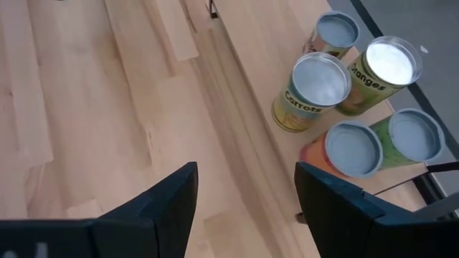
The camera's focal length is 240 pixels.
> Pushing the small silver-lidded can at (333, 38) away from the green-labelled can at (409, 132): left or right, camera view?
left
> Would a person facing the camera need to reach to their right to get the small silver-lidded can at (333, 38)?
no
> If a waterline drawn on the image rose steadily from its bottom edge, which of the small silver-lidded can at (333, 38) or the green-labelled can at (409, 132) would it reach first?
the green-labelled can
